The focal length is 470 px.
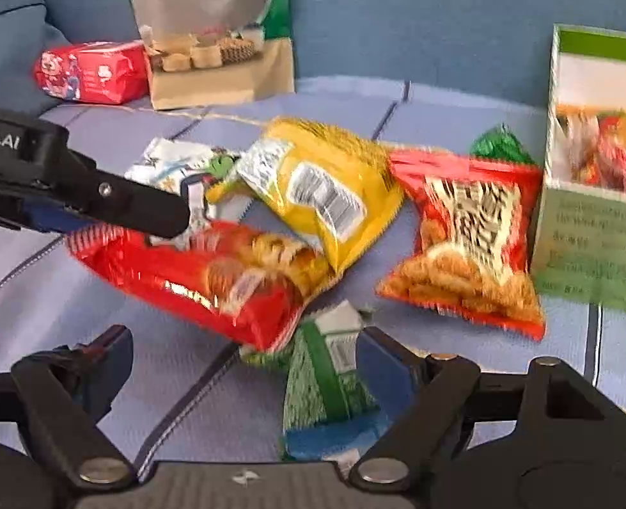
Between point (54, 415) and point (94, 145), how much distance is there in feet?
1.24

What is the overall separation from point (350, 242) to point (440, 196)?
0.05 meters

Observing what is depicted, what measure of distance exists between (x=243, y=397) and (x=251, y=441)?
21 mm

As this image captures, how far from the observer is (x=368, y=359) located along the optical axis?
12.2 centimetres

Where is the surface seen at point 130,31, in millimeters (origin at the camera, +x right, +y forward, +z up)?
(-214, 498, 267)

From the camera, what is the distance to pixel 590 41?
0.945 ft

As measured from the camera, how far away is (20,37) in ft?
1.51

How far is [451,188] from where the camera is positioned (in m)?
0.22

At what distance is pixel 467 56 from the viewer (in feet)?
1.16

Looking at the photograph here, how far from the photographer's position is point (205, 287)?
185mm

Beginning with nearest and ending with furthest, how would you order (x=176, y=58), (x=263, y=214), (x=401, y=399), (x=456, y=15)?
(x=401, y=399), (x=263, y=214), (x=456, y=15), (x=176, y=58)

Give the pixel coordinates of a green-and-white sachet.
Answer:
(323, 376)

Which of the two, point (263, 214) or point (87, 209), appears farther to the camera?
point (263, 214)

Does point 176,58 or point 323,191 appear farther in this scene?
point 176,58

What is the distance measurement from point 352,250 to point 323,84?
0.763 ft

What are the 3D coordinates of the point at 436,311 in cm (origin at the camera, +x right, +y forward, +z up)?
(5.8, 21.9, -2.7)

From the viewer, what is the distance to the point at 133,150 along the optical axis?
366mm

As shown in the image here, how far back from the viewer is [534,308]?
20.2 cm
